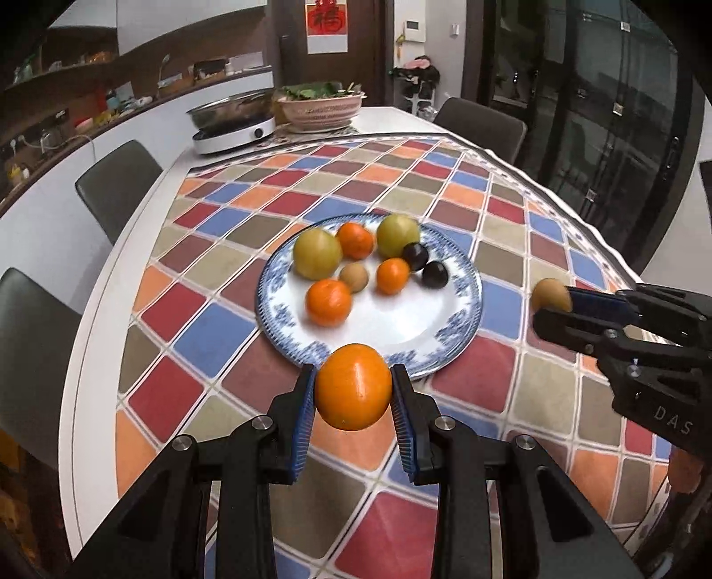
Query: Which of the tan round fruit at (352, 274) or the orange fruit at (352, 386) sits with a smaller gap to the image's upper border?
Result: the tan round fruit
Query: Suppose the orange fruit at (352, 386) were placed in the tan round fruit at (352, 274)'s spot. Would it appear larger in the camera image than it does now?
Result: no
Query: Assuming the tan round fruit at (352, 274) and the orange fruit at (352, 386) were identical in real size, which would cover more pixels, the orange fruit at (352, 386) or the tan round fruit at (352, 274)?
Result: the orange fruit
